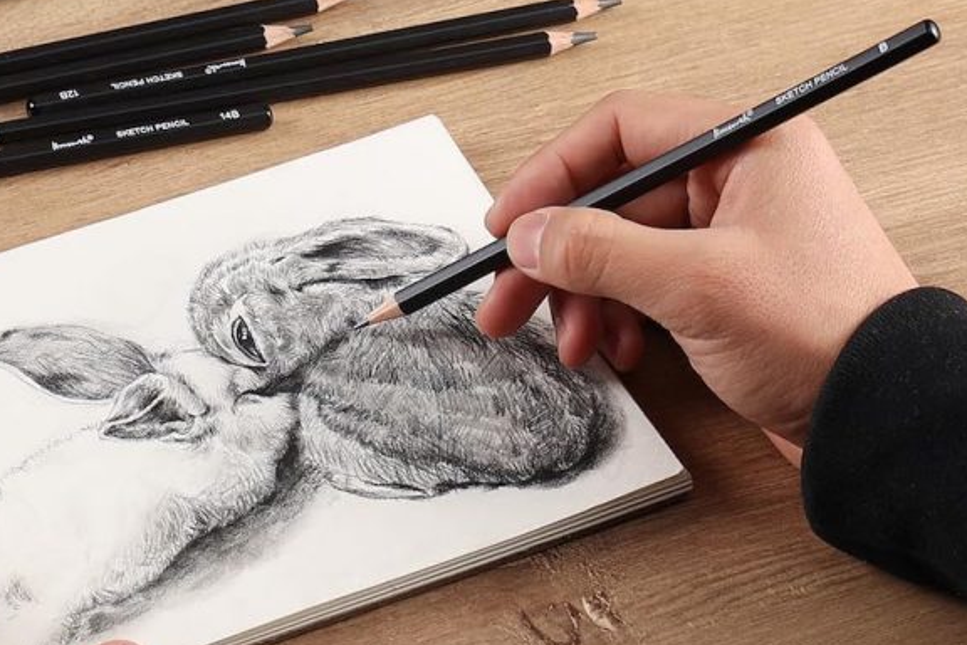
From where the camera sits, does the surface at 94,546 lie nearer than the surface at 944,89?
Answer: Yes
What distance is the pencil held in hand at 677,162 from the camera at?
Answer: Depth: 62.8 centimetres.
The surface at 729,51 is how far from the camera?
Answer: About 71.7 centimetres from the camera.
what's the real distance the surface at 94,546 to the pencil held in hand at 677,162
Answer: 17.9 centimetres or so.
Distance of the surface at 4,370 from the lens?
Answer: The surface at 4,370 sits about 62.8 centimetres away.
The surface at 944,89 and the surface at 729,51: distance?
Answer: Somewhere around 6.2 centimetres.
